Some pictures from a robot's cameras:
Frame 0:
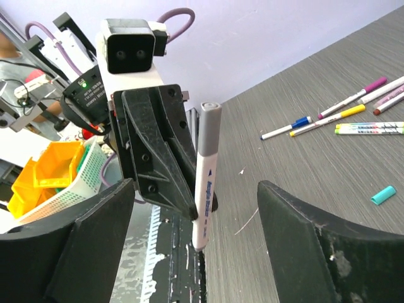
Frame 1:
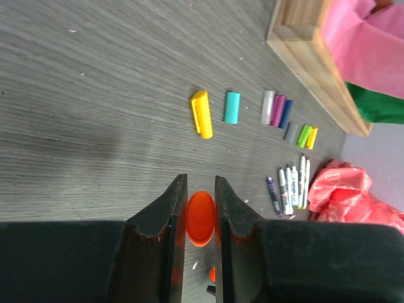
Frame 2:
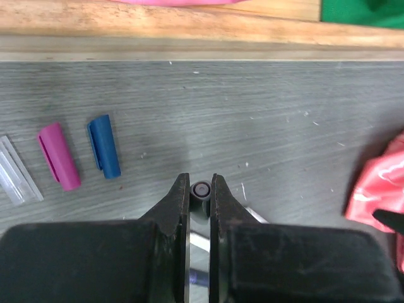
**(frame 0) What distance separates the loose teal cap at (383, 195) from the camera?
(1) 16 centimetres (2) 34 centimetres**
2

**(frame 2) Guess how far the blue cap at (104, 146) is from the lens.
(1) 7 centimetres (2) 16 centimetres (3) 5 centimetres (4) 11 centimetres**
2

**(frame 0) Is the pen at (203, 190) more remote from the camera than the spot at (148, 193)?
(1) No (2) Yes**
1

